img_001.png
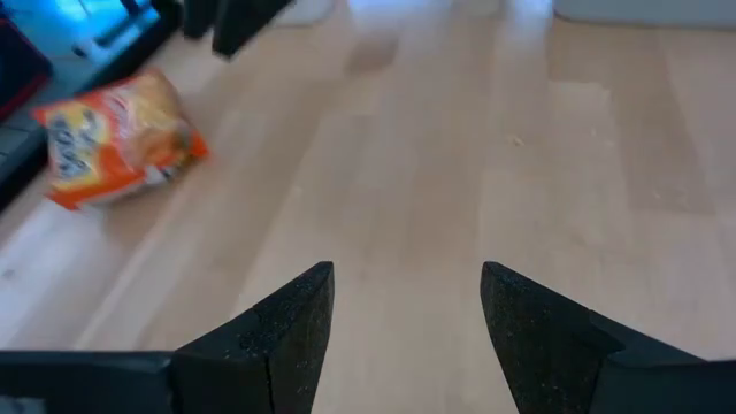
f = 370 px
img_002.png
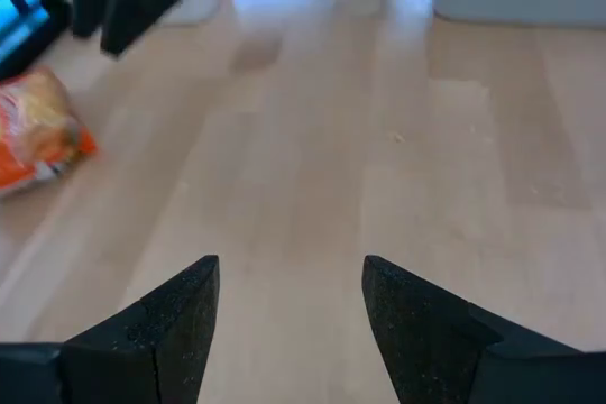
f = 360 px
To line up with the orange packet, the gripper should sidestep left.
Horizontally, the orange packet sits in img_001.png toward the left.
